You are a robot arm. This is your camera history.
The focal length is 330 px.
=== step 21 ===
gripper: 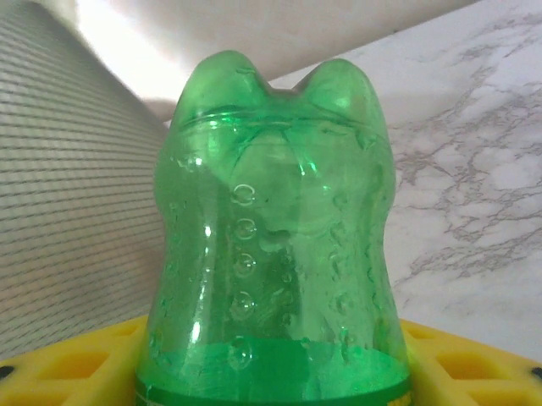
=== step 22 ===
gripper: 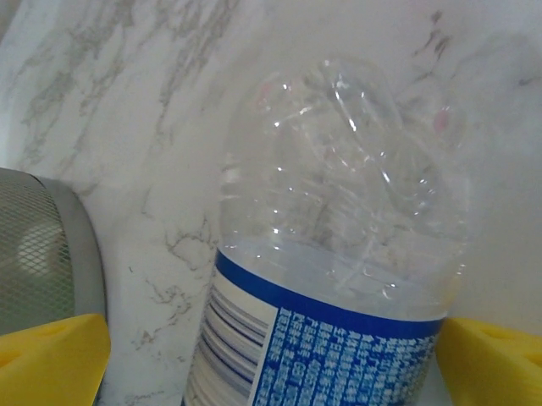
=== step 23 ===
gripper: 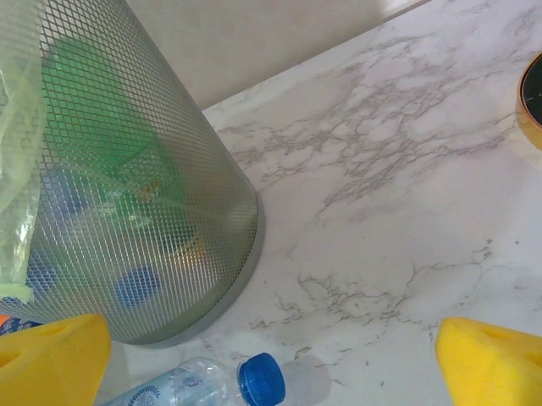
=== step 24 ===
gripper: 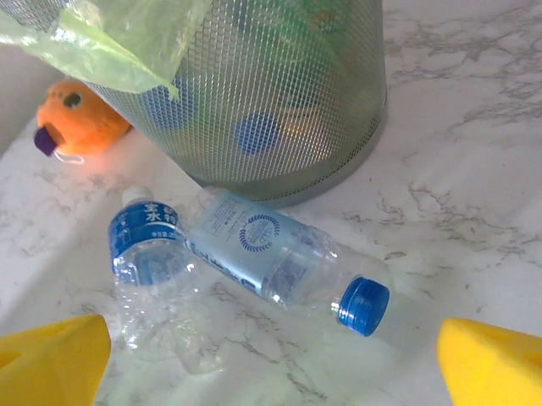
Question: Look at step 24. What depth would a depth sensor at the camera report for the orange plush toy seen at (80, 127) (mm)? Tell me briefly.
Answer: Roughly 400 millimeters.

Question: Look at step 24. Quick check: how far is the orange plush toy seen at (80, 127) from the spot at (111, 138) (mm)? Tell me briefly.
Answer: Around 44 millimeters, point to point.

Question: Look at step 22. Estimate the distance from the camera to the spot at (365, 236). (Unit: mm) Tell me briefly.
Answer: 111 millimeters from the camera.

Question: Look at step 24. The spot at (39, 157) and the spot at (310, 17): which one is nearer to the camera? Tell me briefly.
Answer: The spot at (310, 17), I think.

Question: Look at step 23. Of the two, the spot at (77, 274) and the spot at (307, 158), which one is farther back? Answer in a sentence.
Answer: The spot at (307, 158) is further.

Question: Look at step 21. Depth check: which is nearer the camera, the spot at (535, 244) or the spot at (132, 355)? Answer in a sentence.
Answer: The nearer one is the spot at (132, 355).

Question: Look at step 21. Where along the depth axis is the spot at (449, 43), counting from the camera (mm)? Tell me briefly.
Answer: About 311 millimeters.

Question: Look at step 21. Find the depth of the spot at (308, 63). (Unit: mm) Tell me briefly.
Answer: Around 411 millimeters.

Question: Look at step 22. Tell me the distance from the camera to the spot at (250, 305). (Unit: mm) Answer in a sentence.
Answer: The camera is 68 millimeters from the spot at (250, 305).

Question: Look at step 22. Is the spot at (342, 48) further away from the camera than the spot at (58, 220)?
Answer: no

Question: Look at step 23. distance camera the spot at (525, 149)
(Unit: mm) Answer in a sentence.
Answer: It's about 260 millimeters away.

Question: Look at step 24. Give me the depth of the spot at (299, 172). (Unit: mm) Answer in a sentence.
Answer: It's roughly 262 millimeters from the lens.

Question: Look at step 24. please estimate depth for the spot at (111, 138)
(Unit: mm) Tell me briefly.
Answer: About 439 millimeters from the camera.

